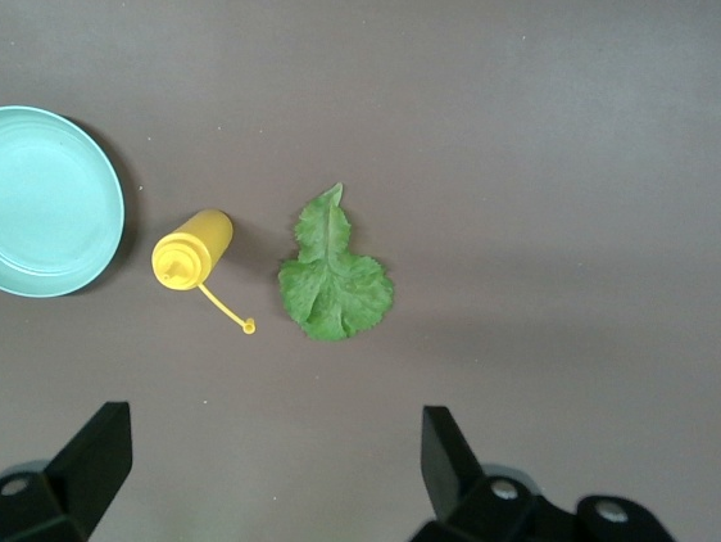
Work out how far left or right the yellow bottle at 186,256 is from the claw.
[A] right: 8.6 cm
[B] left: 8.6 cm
B
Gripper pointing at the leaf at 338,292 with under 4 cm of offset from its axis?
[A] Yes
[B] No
B
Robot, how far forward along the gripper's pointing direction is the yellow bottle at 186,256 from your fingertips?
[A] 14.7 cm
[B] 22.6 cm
B
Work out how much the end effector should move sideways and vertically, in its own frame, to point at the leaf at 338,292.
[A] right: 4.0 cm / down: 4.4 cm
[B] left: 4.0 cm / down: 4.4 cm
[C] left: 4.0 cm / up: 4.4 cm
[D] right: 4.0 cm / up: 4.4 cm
A
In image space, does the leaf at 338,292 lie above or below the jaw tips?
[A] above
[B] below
A
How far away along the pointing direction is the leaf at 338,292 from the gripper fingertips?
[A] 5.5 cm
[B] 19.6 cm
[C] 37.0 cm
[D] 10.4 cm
C
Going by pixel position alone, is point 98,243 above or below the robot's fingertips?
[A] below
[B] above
B
